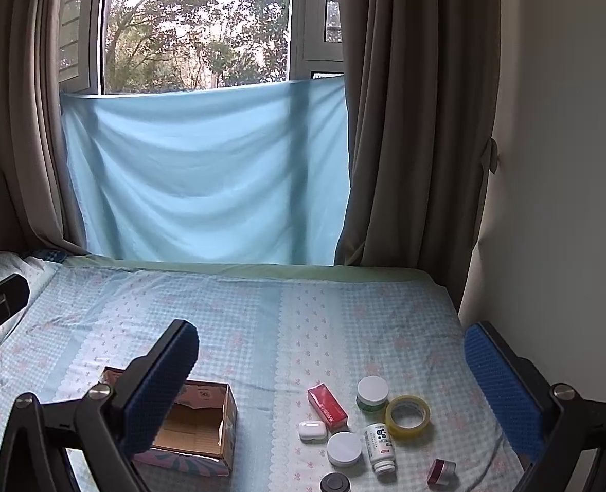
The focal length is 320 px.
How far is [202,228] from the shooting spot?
129.9 cm

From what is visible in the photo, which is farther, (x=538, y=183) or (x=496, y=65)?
(x=496, y=65)

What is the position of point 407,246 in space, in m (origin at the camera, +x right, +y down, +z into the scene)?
(0.374, 0.003, 1.087)

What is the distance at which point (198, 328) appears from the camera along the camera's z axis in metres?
0.853

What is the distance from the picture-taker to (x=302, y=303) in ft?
3.089

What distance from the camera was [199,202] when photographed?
124.2cm

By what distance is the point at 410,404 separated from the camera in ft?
1.993

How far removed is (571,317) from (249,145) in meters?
1.157

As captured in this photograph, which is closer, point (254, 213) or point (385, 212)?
point (385, 212)

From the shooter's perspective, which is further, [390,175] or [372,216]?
[372,216]

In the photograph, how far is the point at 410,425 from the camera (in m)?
0.578

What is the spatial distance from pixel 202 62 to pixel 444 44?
864 millimetres

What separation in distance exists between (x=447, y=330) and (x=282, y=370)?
1.560ft

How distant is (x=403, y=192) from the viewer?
3.170 ft

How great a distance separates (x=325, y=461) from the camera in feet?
1.730

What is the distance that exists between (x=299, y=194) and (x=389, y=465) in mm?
979

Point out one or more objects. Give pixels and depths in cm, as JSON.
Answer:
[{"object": "white-lidded jar", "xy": [343, 448], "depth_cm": 51.9}, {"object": "green jar", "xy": [371, 392], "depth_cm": 61.5}, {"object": "tape roll", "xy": [407, 416], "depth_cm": 59.9}, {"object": "white earbud case", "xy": [314, 430], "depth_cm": 57.9}, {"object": "black-lidded jar", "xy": [336, 488], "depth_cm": 43.8}, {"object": "small dark red jar", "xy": [441, 472], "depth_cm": 43.3}]

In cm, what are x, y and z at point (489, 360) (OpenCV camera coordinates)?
(6.1, 3.9, 8.7)
